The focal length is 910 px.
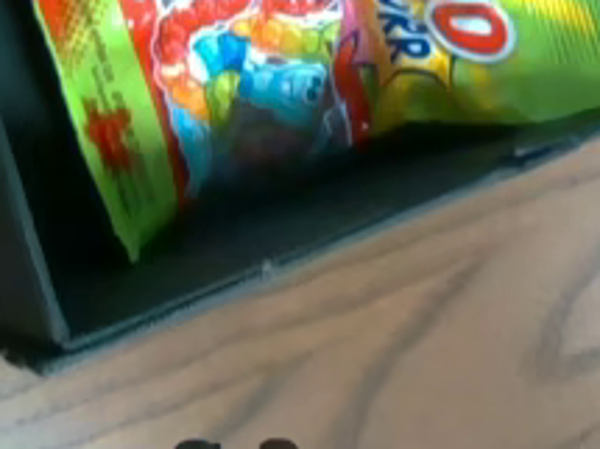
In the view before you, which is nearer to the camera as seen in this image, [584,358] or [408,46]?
[408,46]

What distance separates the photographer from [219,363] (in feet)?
0.851

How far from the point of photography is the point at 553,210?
0.335 meters

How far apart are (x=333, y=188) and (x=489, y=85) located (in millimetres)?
52

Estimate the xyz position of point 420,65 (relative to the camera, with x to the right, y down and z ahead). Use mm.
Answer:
(33, -45, 254)

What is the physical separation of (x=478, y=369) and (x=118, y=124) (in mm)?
161

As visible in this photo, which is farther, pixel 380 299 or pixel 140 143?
pixel 380 299

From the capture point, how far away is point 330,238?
0.607 ft

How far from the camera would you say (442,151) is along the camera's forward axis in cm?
25.7

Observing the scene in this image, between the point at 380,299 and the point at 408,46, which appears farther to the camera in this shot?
the point at 380,299

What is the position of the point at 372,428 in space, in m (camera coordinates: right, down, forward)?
(0.022, 0.063, 0.290)

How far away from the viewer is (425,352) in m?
0.302

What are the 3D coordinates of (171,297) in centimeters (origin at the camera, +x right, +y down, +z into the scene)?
(-2.4, 1.3, 16.6)

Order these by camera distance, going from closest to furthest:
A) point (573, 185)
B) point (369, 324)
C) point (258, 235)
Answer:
1. point (258, 235)
2. point (369, 324)
3. point (573, 185)

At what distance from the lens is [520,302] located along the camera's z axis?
1.068 ft

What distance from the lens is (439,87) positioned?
0.839 feet

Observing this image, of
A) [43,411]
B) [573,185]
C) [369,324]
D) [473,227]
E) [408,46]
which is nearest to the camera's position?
[43,411]

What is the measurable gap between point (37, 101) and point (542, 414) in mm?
210

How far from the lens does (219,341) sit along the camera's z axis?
0.259 metres

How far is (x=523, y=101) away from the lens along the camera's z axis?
25.3 cm

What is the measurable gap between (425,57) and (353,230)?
84 millimetres

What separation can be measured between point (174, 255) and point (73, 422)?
2.29 inches

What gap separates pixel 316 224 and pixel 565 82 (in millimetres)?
96
